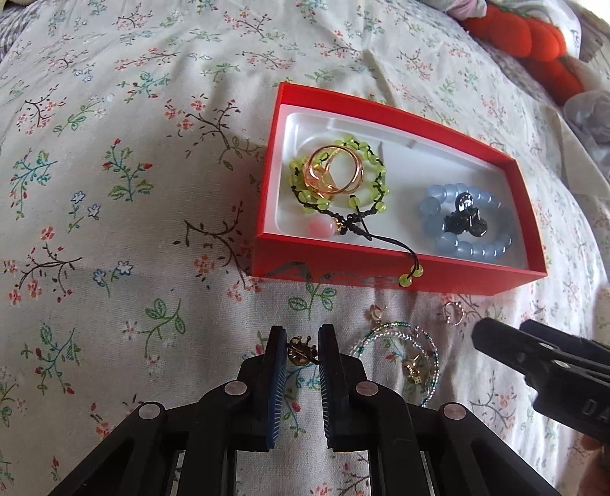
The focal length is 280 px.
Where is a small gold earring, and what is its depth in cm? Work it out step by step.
Pixel: (301, 351)
Edges: (300, 336), (303, 366)
Apparent size = √((303 − 300)² + (366 − 336)²) = 30 px
Real size ≈ 1.6 cm
Depth = focal length × real size ÷ apparent size = 280 × 1.6 ÷ 30 = 14.9 cm
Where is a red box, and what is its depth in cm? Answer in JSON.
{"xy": [381, 265], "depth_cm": 12.3}
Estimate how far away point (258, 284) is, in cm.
14.7
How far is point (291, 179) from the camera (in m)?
0.129
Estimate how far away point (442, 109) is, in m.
0.251
